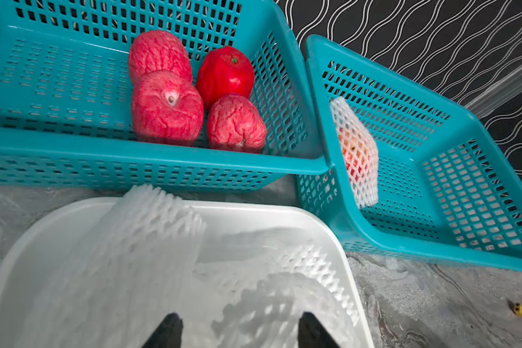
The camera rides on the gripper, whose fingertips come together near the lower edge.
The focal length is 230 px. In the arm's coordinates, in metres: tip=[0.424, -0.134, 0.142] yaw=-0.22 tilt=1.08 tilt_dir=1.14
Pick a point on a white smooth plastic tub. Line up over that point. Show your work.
White smooth plastic tub: at (50, 238)
Spot straight below the gripper: (188, 342)
Offset right in the image ≈ -0.103 m
Offset up in the image ≈ 0.049 m
Image right, in the arm's axes = (cos(yaw), sin(yaw)) = (cos(-0.22), sin(-0.22)) = (0.976, -0.218)
Image up, in the arm's axes = (-sin(yaw), cos(yaw)) = (0.218, 0.976)
Move = offset right · image right + offset up · image up = -0.103 · (0.976, -0.218) + 0.049 · (0.218, 0.976) = (-0.090, 0.070) m
Target = tip + move = (0.424, -0.134) + (-0.090, 0.070) = (0.334, -0.064) m
Length of the move = √((-0.090)² + 0.070²) = 0.114 m
Already lined up (within 0.02 m)? 0.114 ≥ 0.02, so no
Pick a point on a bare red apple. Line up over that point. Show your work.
Bare red apple: at (167, 104)
Spot straight below the gripper: (188, 342)
Offset right in the image ≈ -0.053 m
Offset up in the image ≈ 0.178 m
Image right, in the arm's axes = (cos(yaw), sin(yaw)) = (cos(-0.22), sin(-0.22)) = (0.976, -0.218)
Image up, in the arm's axes = (-sin(yaw), cos(yaw)) = (0.218, 0.976)
Move = offset right · image right + offset up · image up = -0.053 · (0.976, -0.218) + 0.178 · (0.218, 0.976) = (-0.013, 0.185) m
Target = tip + move = (0.424, -0.134) + (-0.013, 0.185) = (0.411, 0.051) m
Length of the move = √((-0.013)² + 0.185²) = 0.185 m
Already lined up (within 0.02 m)? 0.185 ≥ 0.02, so no
